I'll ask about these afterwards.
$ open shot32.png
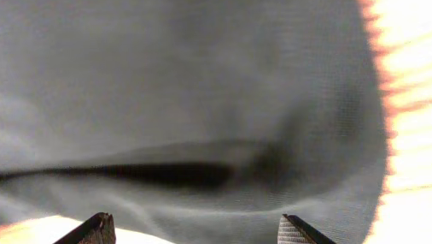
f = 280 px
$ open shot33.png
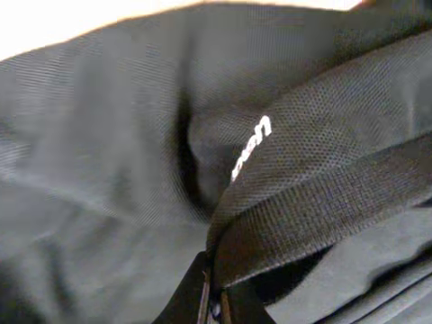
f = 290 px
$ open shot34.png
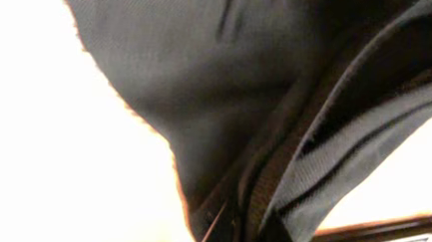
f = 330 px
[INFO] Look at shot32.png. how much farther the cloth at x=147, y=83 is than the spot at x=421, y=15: 4cm
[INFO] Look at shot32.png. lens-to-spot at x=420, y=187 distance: 10cm
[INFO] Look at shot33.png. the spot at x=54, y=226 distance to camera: 13cm
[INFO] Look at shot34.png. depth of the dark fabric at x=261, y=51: 15cm
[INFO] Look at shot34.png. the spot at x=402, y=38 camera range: 15cm
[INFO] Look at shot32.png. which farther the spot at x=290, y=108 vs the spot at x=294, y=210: The spot at x=294, y=210
